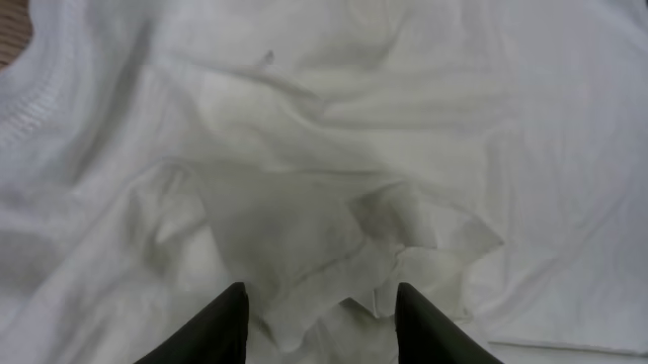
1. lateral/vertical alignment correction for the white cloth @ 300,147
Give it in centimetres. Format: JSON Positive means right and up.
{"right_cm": -1.0, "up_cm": 2.3}
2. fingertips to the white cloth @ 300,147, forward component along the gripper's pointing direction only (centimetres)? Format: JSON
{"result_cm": 6.6}
